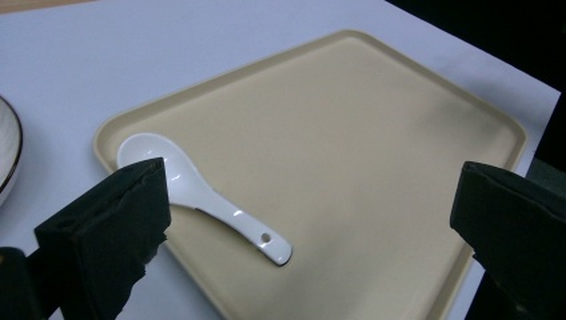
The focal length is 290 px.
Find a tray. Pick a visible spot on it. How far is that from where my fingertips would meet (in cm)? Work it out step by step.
Where the fingertips would meet: at (307, 179), depth: about 11.4 cm
Tray: at (373, 134), depth: about 29.2 cm
Forward = object depth - fingertip depth = 29.2 - 11.4 = 17.8 cm
Right of the fingertips: about 8.1 cm
Down from the fingertips: about -3.4 cm
Total distance = sqrt(forward^2 + right^2 + down^2) = sqrt(17.8^2 + 8.1^2 + (-3.4)^2) = 19.8 cm
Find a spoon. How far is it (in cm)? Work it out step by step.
Position in the image: (200, 198)
Edge pixels: (125, 140), (290, 256)
Span in the image = sqrt((290 - 125)^2 + (256 - 140)^2) = 202 px
Actual span: about 13.9 cm
Distance = focal length * actual span / span in the image = 290 * 13.9 / 202 = 20.0 cm
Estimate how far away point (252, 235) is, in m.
0.192
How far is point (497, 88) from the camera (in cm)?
41.4
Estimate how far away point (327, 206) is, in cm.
22.6
